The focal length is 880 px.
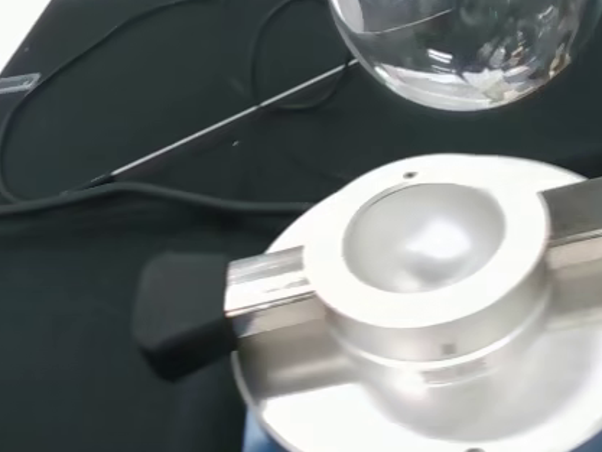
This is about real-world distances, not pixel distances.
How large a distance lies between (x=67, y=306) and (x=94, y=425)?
90mm

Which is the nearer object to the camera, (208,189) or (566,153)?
(566,153)

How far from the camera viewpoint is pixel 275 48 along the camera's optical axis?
2.097ft

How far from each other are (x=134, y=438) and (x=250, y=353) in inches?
5.33

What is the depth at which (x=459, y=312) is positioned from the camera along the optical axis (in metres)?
0.247

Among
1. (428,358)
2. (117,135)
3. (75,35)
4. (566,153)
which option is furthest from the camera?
(75,35)

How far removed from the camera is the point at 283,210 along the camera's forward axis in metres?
0.486

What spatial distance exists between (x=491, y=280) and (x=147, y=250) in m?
0.288

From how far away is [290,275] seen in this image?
0.933 feet

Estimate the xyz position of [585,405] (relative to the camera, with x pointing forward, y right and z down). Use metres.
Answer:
(0.243, 0.079, 0.050)

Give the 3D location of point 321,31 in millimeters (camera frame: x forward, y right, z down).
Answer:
(639, 15, -142)

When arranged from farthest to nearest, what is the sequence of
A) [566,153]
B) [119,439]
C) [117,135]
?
[117,135], [566,153], [119,439]

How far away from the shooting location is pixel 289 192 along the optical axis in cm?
50.7

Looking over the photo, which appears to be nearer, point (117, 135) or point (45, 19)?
point (117, 135)

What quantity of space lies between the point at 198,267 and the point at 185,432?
12.9 cm

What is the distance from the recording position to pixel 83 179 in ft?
1.892

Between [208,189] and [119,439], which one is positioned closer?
[119,439]

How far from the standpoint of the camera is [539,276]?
0.255m

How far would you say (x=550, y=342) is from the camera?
0.857ft

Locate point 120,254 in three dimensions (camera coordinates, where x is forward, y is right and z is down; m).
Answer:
(0.506, -0.101, 0.016)

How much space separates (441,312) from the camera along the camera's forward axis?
0.249 metres

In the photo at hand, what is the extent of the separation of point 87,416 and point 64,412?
14 millimetres

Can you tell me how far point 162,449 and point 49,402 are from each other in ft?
0.242
